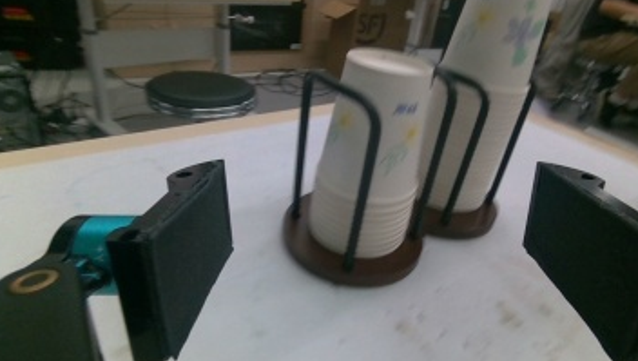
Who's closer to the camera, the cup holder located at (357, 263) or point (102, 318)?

Should be point (102, 318).

